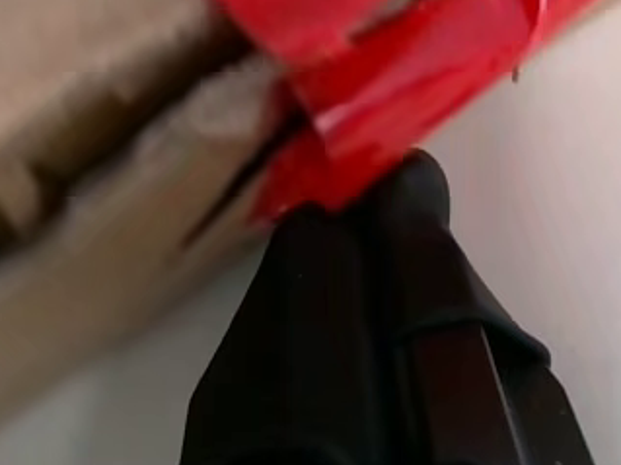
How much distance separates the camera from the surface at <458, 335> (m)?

Around 0.065 meters.

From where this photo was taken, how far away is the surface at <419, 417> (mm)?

It's roughly 61 millimeters from the lens.

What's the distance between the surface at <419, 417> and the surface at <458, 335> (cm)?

Around 0.8 centimeters.

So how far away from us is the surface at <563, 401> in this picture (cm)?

About 6.5 centimeters.

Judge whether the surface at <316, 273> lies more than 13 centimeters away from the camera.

No.

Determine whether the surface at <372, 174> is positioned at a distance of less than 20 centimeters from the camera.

Yes.

